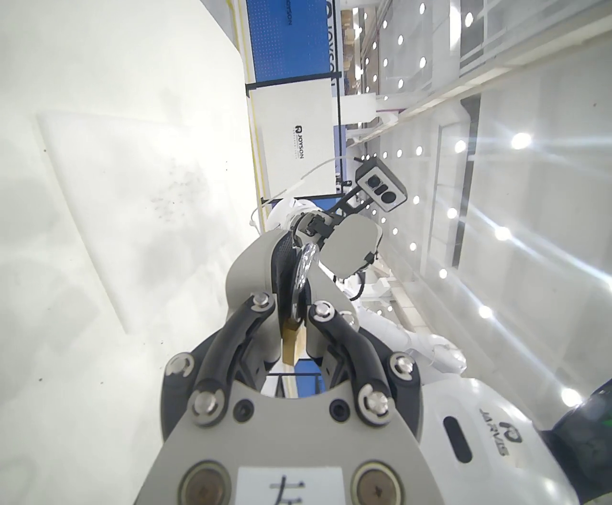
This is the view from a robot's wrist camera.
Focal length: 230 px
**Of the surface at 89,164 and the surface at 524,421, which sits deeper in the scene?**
the surface at 524,421

